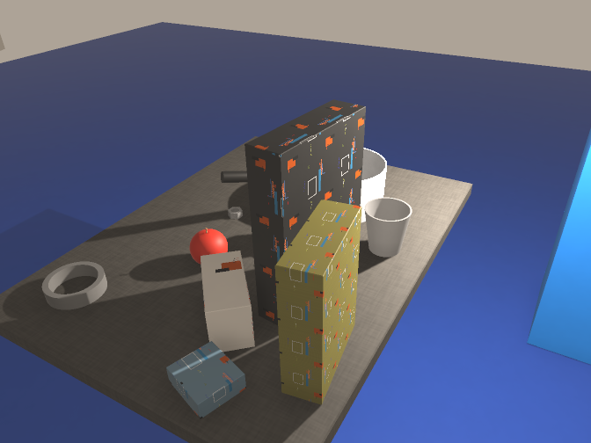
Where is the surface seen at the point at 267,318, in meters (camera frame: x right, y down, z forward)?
(-0.042, 0.147, 0.752)

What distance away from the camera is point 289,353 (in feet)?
1.957

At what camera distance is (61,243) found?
7.174 feet

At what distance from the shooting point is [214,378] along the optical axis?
0.629m

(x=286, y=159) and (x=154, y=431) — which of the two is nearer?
(x=286, y=159)

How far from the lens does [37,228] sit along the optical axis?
2.300 m

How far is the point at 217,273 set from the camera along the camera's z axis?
2.388ft

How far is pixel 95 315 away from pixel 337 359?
38.4 centimetres

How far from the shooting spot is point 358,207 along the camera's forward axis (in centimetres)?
62.8

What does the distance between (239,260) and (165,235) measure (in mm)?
265

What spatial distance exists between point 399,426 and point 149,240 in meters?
0.900

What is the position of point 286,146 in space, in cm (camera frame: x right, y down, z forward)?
(-1.1, -9.1, 60.2)

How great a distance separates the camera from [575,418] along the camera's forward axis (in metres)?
1.392

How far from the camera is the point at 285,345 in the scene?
0.592 meters

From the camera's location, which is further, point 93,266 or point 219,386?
point 93,266

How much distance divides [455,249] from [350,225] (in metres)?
1.621

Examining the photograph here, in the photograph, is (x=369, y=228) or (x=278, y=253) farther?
(x=369, y=228)

